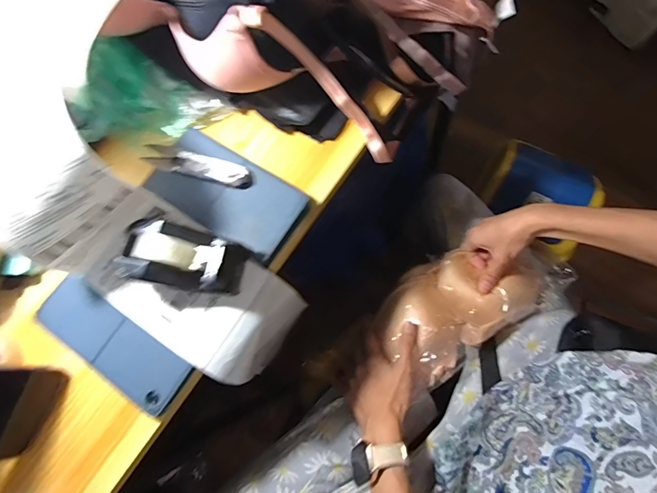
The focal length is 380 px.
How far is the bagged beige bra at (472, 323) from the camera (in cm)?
51.3
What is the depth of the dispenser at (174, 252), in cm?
34.2
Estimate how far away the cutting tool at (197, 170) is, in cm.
39.7
